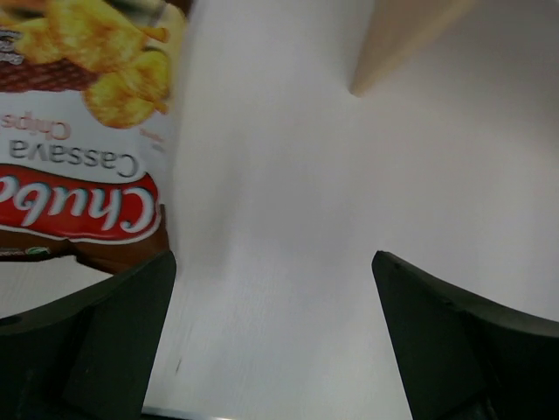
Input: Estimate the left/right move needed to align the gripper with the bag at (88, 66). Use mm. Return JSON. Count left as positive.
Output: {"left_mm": 146}
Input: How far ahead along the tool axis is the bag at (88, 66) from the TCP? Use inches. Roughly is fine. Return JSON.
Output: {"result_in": 7}
